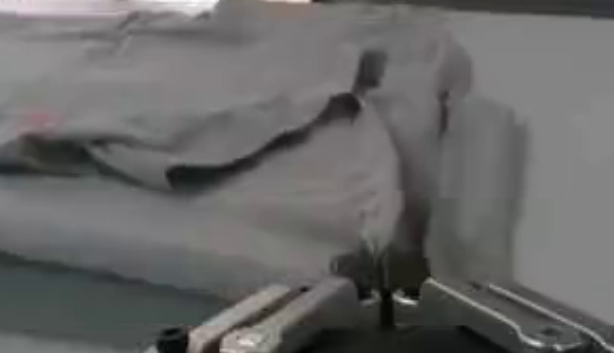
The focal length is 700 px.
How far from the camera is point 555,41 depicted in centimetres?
46.9

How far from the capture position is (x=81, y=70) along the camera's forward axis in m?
0.48

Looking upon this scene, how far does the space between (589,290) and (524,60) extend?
22.3cm

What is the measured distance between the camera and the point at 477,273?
0.27m

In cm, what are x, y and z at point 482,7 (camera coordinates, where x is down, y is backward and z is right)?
(-34.6, -139.4, 36.1)

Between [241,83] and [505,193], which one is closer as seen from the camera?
[505,193]

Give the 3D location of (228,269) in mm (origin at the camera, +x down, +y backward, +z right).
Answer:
(33, -261, -28)

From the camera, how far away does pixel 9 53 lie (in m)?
0.52

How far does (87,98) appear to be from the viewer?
1.412 feet

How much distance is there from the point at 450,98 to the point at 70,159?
20.3cm

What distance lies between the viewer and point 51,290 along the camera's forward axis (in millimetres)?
287

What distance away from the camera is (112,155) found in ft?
1.16

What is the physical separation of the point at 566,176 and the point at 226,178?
0.527ft

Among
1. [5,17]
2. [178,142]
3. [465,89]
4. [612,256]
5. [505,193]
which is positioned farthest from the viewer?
[5,17]

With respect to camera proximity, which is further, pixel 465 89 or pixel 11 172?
pixel 465 89

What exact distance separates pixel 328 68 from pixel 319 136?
3.20 inches

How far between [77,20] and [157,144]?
266 mm

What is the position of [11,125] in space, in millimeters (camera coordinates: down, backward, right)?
(-28, -393, -160)

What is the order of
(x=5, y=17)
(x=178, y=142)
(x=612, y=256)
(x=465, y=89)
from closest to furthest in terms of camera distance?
1. (x=612, y=256)
2. (x=178, y=142)
3. (x=465, y=89)
4. (x=5, y=17)

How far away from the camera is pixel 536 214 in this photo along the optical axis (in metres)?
0.30

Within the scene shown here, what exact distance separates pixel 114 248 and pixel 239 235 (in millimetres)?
52

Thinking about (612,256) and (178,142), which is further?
(178,142)

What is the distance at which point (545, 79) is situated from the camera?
41.9cm
